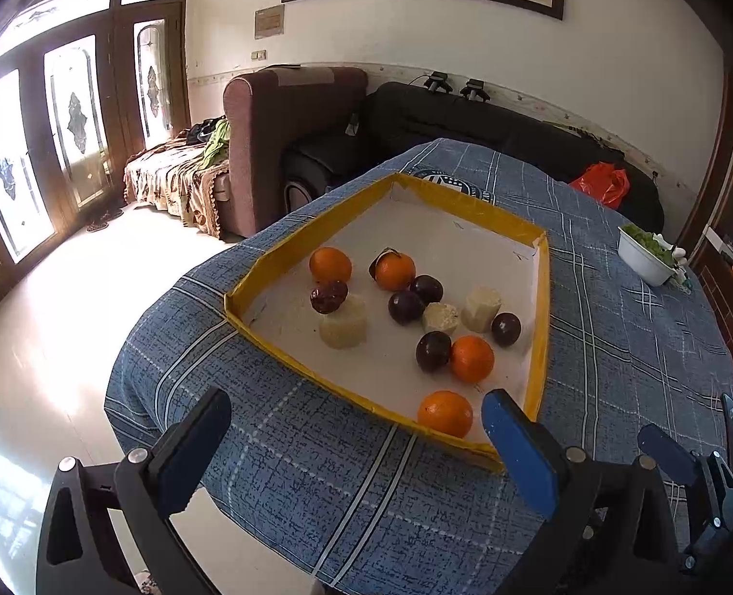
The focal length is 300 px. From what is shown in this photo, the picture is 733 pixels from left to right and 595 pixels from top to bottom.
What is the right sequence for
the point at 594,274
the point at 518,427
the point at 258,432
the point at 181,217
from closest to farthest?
the point at 518,427, the point at 258,432, the point at 594,274, the point at 181,217

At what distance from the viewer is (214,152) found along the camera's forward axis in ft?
4.83

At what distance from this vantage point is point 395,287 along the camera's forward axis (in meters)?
0.26

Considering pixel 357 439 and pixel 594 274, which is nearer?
pixel 357 439

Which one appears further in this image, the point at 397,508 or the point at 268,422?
the point at 268,422

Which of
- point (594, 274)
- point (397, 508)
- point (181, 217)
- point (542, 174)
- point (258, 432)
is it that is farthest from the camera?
point (181, 217)

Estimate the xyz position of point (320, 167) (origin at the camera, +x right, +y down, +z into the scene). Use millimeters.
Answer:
(-206, -598, 1258)

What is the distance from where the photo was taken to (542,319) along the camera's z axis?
22.5 centimetres

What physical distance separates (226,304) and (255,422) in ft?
0.27

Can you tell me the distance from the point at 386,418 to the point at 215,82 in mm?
3203

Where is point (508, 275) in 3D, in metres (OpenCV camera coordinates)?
(0.165, -0.026, 0.318)

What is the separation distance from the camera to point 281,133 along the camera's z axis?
1.23 meters

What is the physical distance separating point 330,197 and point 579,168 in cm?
149.7

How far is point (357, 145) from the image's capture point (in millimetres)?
1416

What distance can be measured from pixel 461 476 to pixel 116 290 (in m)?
1.79

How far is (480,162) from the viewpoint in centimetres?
59.8

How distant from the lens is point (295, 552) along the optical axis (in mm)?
124

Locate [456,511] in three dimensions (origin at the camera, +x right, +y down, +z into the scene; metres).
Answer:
(0.054, 0.125, 0.136)

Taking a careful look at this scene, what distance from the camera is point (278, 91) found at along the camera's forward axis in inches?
41.36

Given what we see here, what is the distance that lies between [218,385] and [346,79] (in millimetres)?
1812

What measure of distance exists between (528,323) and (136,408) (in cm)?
37.8

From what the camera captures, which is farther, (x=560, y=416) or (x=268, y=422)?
(x=560, y=416)

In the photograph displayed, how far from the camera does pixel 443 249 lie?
33.6 centimetres
